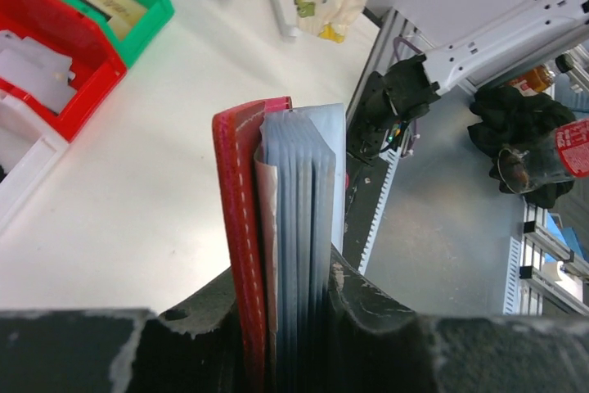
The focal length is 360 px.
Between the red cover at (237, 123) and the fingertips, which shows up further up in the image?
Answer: the red cover at (237, 123)
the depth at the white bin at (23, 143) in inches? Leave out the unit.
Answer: 15.2
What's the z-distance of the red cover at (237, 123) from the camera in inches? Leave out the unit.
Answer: 2.8
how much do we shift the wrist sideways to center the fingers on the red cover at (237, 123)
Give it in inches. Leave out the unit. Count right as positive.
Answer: -0.4
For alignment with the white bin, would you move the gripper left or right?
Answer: left
